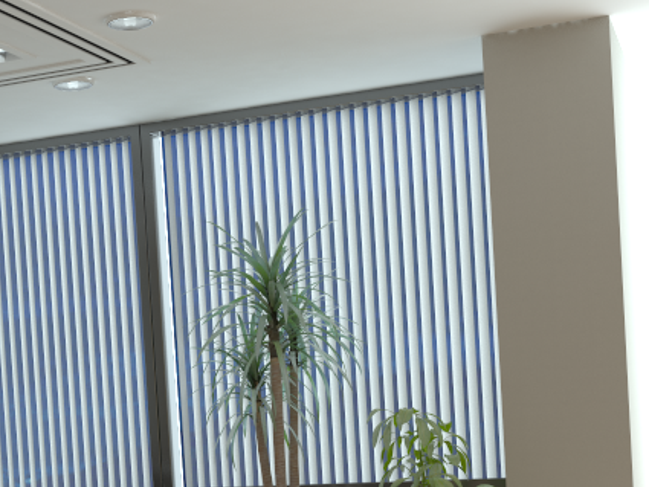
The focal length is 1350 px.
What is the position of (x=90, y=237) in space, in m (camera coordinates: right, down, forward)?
(-1.49, -0.04, 8.61)

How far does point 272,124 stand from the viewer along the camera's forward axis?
27.3 feet

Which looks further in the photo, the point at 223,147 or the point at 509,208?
the point at 223,147

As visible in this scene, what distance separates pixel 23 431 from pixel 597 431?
3867 millimetres

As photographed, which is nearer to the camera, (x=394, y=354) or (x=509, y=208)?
(x=509, y=208)

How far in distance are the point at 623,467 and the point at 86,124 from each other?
3.80 meters

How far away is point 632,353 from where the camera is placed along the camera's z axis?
7061mm

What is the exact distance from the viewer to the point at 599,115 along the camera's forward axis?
6.79m

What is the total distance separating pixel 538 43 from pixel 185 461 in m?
3.28

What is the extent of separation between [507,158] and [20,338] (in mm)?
3551

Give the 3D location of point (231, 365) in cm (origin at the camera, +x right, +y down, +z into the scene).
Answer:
(-51, 67, 743)

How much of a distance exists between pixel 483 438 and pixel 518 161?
1.78 meters

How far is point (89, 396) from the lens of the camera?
28.0ft

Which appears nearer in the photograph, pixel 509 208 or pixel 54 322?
pixel 509 208

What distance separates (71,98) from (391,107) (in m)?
1.87

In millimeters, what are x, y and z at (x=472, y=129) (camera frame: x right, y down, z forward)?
(824, -630, 7928)

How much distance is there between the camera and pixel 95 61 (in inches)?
265

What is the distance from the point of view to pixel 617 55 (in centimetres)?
721

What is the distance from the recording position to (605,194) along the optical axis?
6.74 metres

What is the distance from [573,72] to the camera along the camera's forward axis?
6.84 m

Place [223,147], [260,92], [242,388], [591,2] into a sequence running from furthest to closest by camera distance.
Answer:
[223,147] > [260,92] > [242,388] > [591,2]

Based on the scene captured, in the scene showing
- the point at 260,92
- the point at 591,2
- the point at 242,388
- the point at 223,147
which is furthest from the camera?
the point at 223,147

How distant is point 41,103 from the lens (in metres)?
7.59
